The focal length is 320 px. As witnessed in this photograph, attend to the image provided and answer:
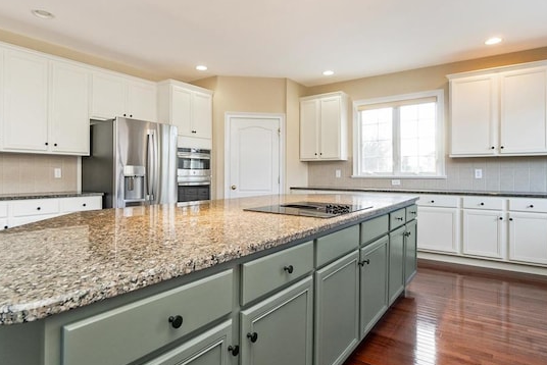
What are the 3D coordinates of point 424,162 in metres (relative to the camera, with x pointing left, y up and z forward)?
(-2.14, 0.29, 4.77)

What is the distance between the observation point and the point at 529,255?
3696 millimetres

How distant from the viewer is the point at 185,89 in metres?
4.53

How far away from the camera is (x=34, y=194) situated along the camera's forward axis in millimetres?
3363

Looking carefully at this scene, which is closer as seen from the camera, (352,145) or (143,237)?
(143,237)

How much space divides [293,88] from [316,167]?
54.5 inches

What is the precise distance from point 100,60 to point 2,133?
158 cm

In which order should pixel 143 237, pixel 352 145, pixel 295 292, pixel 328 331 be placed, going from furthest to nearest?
1. pixel 352 145
2. pixel 328 331
3. pixel 295 292
4. pixel 143 237

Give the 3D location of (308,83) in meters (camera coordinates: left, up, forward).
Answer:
(-0.57, 1.65, 5.42)

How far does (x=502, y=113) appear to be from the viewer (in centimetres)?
397

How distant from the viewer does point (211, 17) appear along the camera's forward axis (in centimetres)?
312

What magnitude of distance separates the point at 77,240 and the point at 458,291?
11.1 feet

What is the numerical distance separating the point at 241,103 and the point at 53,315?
4.63m

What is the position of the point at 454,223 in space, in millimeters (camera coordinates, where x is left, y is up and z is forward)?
(-2195, -501, 4085)

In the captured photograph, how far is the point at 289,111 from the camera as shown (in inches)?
202

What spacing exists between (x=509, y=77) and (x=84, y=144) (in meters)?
5.00

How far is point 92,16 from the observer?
3.02m

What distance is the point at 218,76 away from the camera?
4898 millimetres

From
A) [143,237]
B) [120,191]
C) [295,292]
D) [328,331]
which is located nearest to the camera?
[143,237]

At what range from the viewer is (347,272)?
5.80ft

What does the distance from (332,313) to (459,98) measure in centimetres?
374

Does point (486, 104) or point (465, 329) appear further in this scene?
point (486, 104)

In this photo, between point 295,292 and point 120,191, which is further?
point 120,191
